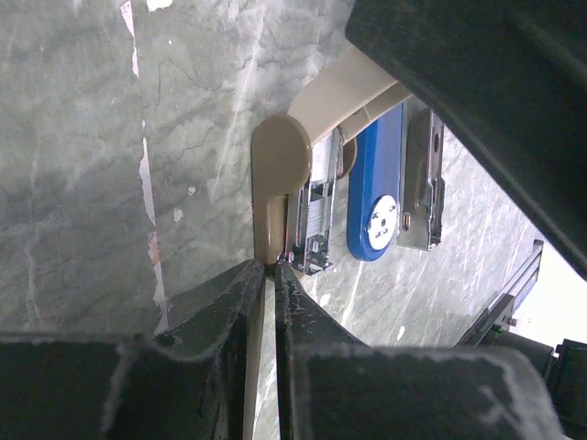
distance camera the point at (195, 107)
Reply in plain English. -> It's 12 centimetres away.
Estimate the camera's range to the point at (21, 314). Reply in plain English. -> Around 9 centimetres.
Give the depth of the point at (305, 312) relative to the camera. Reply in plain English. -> Roughly 9 centimetres.
